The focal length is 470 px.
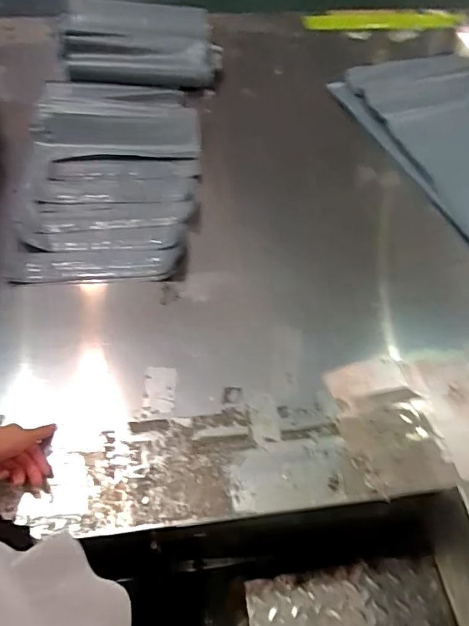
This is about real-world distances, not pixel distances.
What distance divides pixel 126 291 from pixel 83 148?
391 mm

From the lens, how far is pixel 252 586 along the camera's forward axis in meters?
0.88

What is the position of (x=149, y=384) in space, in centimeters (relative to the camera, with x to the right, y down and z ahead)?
(-13.6, 11.4, 76.7)

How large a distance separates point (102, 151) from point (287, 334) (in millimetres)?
589

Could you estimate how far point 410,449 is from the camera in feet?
2.39

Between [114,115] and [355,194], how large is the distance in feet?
1.93

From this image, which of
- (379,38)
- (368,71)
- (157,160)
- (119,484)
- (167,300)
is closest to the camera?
(119,484)

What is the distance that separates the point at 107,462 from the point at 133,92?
87.5 centimetres

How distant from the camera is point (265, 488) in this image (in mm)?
685

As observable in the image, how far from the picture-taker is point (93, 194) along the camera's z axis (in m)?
0.99

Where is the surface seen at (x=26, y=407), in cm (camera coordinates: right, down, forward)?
(-32.1, 14.6, 73.9)

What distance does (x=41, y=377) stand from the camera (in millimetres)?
769

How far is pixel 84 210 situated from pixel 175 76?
49.2 centimetres

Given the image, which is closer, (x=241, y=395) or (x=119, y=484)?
(x=119, y=484)

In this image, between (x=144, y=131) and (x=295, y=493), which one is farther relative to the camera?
(x=144, y=131)

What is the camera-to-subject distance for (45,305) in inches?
32.85

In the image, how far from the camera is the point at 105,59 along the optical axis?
45.83 inches

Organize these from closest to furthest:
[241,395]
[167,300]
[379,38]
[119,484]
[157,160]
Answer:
[119,484]
[241,395]
[167,300]
[157,160]
[379,38]

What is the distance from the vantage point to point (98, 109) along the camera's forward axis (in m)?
1.08

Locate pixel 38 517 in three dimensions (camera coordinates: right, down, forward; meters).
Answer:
(-0.267, 0.277, 0.652)

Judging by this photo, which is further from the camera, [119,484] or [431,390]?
[431,390]

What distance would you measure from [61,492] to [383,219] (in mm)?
923

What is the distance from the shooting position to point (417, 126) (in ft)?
4.01
